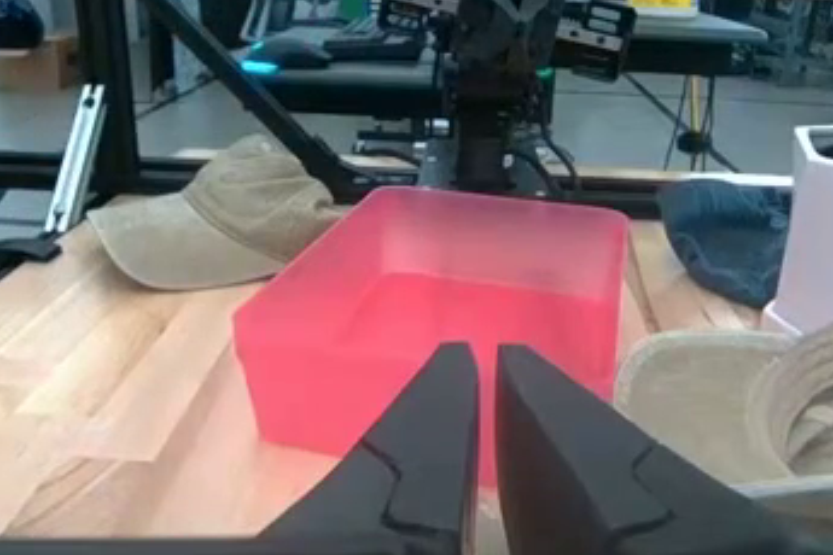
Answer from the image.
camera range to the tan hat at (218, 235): 60 cm
